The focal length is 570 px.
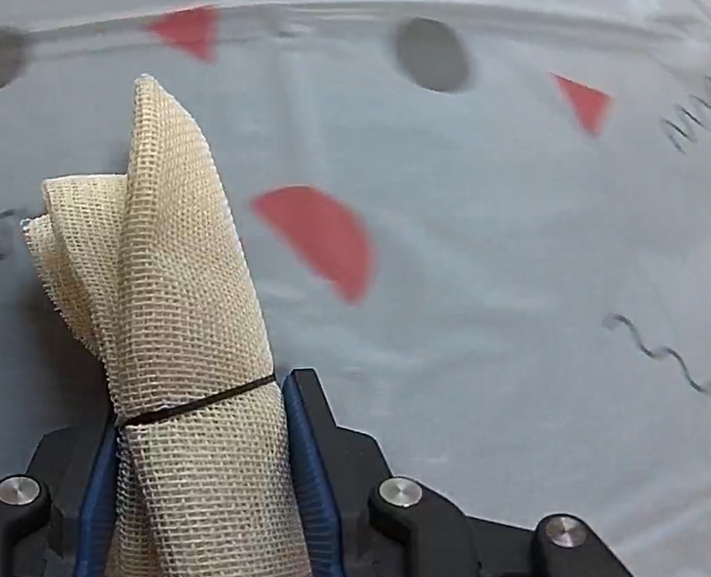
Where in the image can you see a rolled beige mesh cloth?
(184,318)

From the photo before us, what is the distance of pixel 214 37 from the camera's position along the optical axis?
16.8 cm

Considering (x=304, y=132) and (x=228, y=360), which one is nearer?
(x=228, y=360)

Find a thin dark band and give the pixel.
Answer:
[200,404]

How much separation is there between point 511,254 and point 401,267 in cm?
3.6

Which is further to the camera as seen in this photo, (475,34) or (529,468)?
(475,34)

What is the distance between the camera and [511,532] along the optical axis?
0.08 meters

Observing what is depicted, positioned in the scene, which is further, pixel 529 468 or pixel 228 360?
pixel 529 468

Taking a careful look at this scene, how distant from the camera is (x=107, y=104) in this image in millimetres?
152

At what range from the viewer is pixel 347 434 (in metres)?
0.10

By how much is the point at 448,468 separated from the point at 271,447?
0.186 feet

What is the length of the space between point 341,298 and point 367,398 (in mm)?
27

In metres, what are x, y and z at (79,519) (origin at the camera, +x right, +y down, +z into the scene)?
(-0.037, 0.034, 0.068)

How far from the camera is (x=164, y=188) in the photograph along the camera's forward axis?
0.10 m

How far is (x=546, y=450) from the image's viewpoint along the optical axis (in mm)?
146

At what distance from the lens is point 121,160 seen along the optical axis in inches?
5.79

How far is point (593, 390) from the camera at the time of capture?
15.6 centimetres

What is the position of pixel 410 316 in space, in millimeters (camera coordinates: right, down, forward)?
(15, 8, 151)
